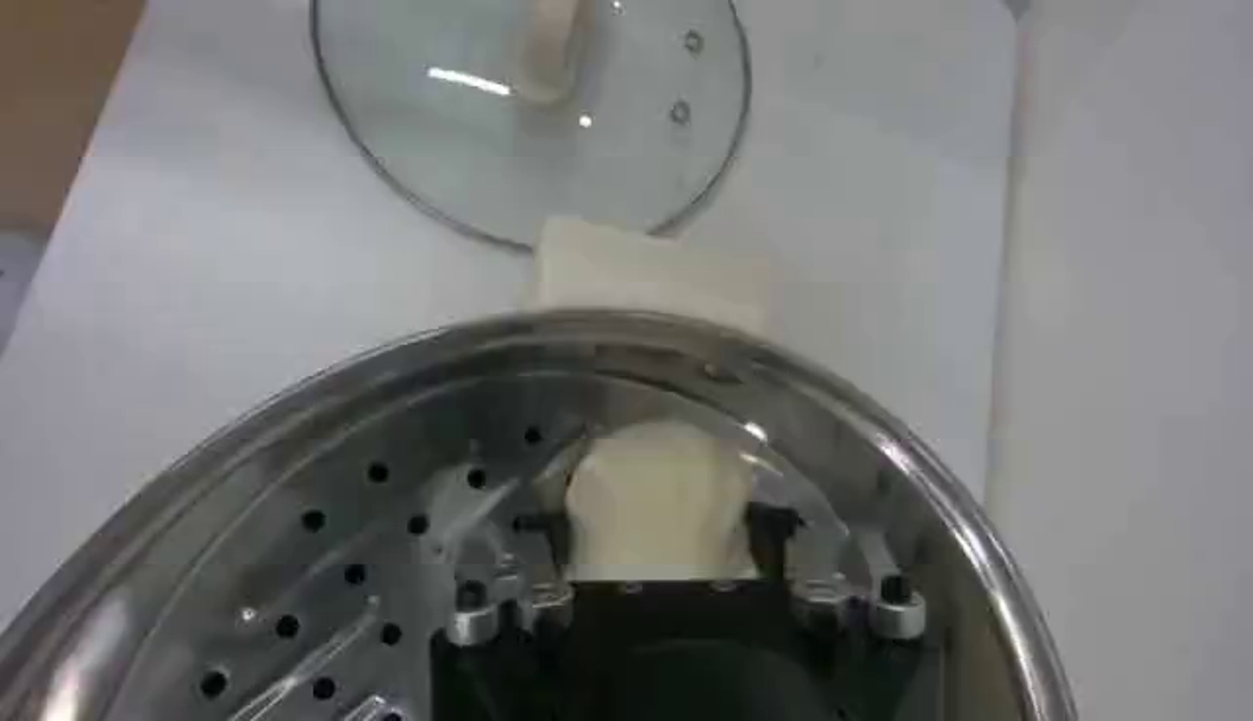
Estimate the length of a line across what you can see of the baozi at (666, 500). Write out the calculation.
Actual size ~ 5.6 cm
Opposite edges: (566, 500), (748, 500)
Size in the image = 748 - 566 = 182 px
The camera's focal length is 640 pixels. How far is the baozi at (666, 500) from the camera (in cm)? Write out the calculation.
Depth = focal length * actual size / size in the image = 640 * 5.6 / 182 = 19.7 cm
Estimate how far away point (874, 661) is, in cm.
12.3
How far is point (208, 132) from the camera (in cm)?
35.5
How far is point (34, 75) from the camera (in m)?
0.338
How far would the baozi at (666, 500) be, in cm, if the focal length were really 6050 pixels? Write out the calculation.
Depth = focal length * actual size / size in the image = 6050 * 5.6 / 182 = 186.2 cm
